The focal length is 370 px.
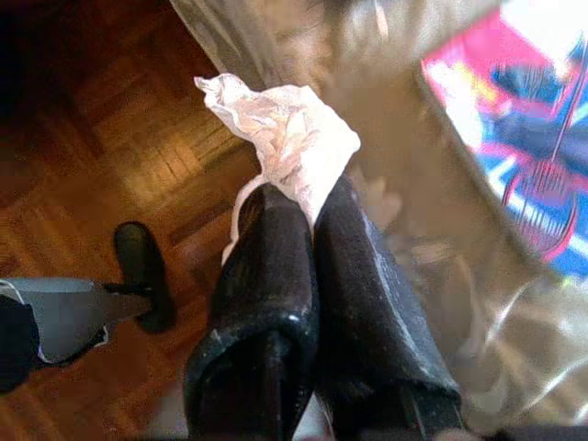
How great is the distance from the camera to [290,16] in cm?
23.1

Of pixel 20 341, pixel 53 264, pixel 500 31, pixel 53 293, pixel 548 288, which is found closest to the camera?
pixel 500 31

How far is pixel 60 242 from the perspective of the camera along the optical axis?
664 millimetres

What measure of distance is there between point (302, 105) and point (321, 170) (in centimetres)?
2.8

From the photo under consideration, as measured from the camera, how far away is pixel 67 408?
68.8 cm

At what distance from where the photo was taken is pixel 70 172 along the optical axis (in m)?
0.650

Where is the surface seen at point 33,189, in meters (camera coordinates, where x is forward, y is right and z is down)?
(0.655, -0.458, -0.049)

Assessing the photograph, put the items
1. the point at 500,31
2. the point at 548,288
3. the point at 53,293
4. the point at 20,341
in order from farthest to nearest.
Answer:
the point at 53,293 → the point at 20,341 → the point at 548,288 → the point at 500,31

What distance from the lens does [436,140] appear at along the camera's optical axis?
0.218 metres

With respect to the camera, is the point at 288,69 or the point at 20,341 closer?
the point at 288,69

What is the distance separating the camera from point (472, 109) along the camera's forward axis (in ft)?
0.653

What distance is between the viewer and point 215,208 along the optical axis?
2.130ft

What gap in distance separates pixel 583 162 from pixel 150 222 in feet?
2.013

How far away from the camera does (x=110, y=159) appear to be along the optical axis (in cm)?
64.5

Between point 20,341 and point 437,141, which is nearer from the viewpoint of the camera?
point 437,141

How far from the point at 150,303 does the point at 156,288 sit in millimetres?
27

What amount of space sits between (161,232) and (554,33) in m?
0.605

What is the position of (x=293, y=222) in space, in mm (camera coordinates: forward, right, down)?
(64, 0, 1)

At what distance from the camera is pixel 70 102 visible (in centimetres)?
64.1

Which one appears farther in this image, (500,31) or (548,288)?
(548,288)

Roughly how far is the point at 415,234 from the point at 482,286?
0.175 feet

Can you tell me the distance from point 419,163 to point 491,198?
0.151 ft

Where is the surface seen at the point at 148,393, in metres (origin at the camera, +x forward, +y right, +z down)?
(0.675, -0.263, 0.322)
